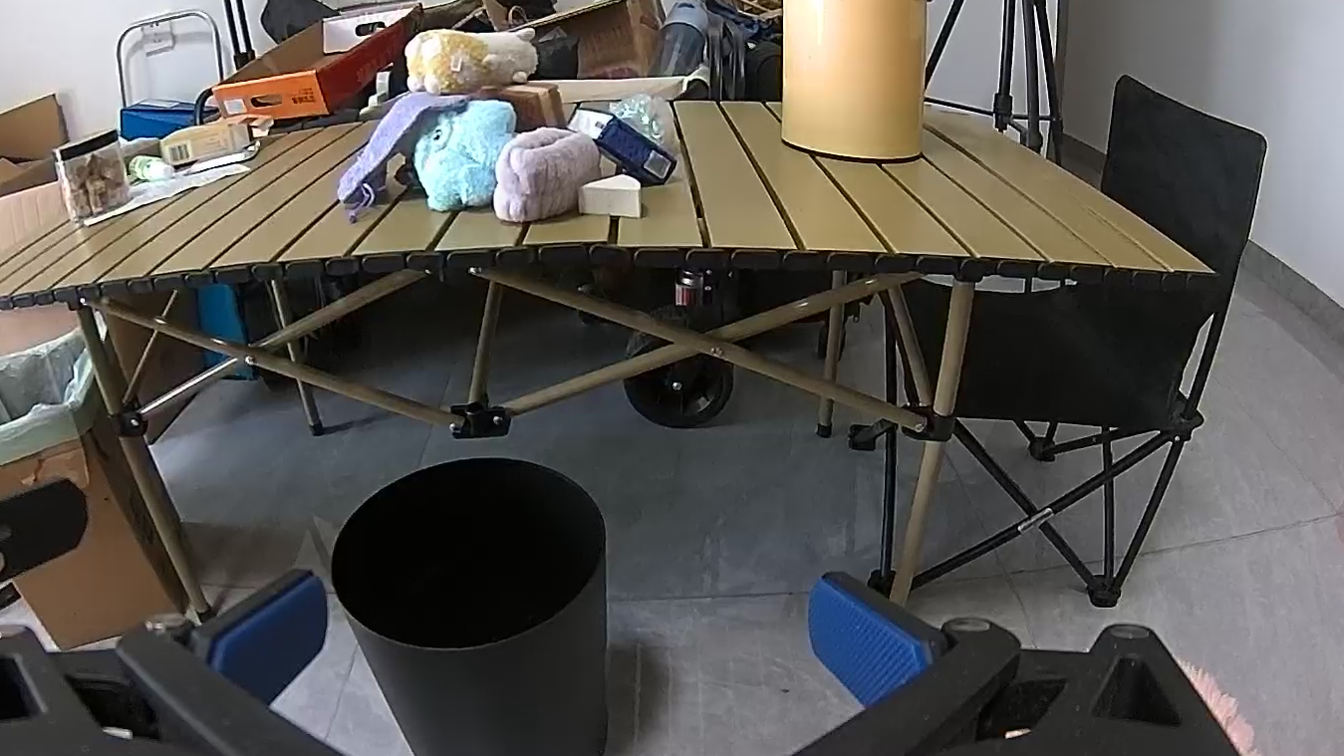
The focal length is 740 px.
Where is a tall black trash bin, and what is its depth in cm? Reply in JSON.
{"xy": [471, 572], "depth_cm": 70.3}
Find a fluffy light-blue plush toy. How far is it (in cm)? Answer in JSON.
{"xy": [460, 144], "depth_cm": 52.4}
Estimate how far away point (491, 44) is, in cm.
58.7
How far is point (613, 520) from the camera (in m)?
0.978
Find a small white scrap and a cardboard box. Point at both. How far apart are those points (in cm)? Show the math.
Small white scrap: at (616, 194), depth ≈ 50.0 cm
Cardboard box: at (101, 590), depth ≈ 77.9 cm
Difference across the image ≈ 73.3 cm
Depth difference = 77.9 - 50.0 = 27.9 cm
Straight-line distance = sqrt(difference across the image^2 + depth difference^2) = sqrt(73.3^2 + 27.9^2) = 78.4 cm
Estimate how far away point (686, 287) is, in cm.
121.4
